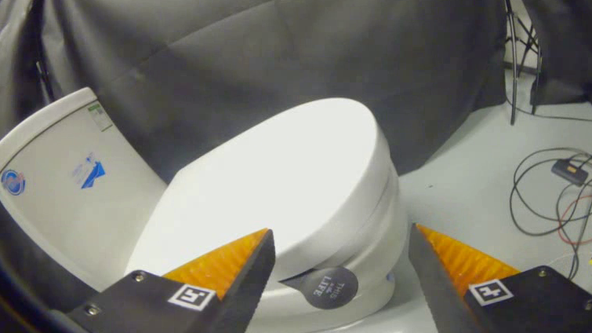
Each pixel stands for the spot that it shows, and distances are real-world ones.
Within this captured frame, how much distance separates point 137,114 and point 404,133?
0.84 m

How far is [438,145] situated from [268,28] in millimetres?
675

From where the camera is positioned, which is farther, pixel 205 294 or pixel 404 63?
pixel 404 63

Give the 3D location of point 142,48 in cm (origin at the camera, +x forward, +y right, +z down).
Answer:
(55.2, -45.2, -34.6)

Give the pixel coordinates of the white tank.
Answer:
[63,182]

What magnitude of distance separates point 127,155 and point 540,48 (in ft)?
4.44

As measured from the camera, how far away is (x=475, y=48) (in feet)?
1.86

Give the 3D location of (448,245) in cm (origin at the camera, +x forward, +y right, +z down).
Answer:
(10.8, 7.3, 4.9)

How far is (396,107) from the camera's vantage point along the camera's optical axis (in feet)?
2.18

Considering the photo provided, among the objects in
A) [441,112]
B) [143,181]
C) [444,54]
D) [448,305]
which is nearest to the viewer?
[448,305]

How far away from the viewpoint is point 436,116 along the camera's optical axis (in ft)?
2.28

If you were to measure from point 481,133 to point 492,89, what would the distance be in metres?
0.23

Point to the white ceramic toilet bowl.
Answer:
[376, 249]

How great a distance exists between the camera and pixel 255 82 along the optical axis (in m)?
0.62

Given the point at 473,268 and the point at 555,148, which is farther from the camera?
the point at 555,148

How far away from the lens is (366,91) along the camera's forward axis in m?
0.63

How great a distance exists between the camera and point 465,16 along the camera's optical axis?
1.633ft

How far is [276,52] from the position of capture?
22.66 inches

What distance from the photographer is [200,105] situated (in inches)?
26.31
